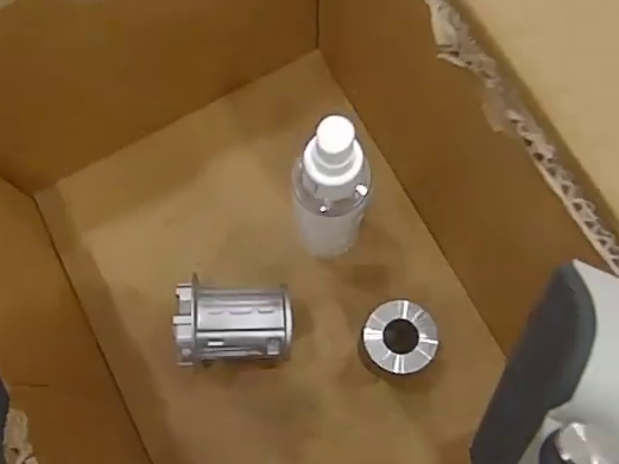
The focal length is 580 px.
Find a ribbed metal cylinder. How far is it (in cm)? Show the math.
Pixel: (235, 324)
Edges: (172, 322), (292, 322)
Size in the image = 292 - 172 = 120 px
True size ~ 6.4 cm
Depth = focal length * true size / size in the image = 580 * 6.4 / 120 = 30.9 cm
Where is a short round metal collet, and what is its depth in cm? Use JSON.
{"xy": [399, 336], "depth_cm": 31.3}
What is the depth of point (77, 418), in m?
0.272
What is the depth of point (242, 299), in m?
0.314
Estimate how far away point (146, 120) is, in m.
0.367
